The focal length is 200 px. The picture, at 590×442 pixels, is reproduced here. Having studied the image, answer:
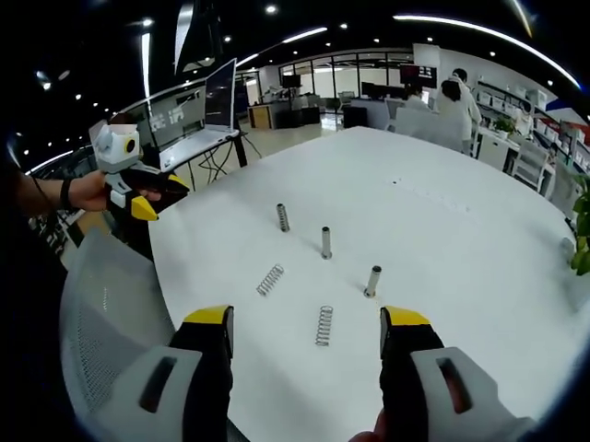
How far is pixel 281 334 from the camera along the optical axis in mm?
222

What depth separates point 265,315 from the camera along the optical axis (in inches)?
9.66

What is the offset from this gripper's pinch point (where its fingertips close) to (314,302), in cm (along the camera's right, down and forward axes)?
(1.2, 4.6, 13.0)

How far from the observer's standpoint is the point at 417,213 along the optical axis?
1.246 ft

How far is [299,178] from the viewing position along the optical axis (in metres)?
0.553

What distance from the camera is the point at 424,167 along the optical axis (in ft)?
1.857

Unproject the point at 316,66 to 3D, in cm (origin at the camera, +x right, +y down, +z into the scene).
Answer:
(41.4, -494.0, 459.7)

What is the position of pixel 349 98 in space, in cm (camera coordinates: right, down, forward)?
(132.6, -363.2, 461.1)

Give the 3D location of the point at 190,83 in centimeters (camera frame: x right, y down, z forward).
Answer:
(-341.7, -429.7, 398.2)

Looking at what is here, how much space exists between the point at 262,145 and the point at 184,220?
3420 mm

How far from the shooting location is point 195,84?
13.398ft

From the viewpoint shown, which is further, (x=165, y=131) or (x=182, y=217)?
(x=165, y=131)

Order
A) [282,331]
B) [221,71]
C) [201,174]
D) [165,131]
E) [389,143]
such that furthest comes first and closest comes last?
[165,131] → [201,174] → [389,143] → [221,71] → [282,331]

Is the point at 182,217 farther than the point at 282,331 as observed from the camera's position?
Yes

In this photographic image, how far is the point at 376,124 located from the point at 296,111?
2.035 meters

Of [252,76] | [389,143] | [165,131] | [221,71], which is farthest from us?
[252,76]

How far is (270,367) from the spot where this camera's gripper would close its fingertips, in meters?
0.133

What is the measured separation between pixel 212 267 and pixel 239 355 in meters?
0.173

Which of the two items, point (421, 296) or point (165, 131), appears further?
point (165, 131)

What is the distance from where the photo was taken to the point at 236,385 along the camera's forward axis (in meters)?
0.166

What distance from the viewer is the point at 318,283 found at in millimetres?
280

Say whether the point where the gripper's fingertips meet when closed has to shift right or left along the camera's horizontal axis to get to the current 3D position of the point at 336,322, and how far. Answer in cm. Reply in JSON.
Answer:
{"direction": "right", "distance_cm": 3.8}

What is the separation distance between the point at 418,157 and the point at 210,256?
761mm

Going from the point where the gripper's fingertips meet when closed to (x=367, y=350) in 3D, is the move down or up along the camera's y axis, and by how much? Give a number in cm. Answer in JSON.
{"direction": "down", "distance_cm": 9.0}

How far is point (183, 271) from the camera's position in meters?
0.318

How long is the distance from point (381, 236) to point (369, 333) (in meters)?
0.185

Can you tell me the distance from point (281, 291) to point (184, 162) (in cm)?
45.5
